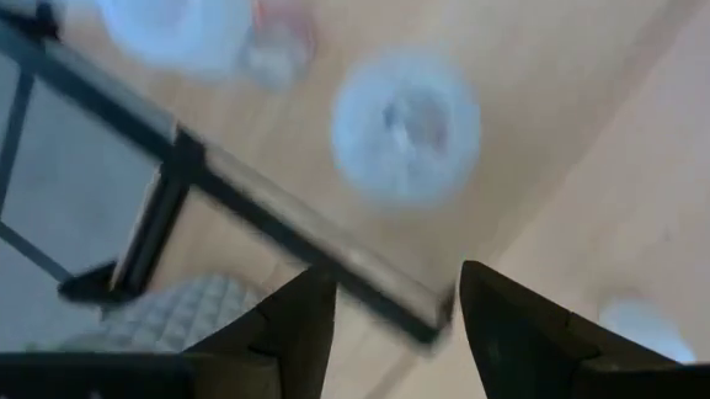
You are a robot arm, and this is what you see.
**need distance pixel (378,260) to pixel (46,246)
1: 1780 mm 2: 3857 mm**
1

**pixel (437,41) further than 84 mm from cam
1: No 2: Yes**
2

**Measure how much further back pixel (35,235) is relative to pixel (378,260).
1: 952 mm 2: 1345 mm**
2

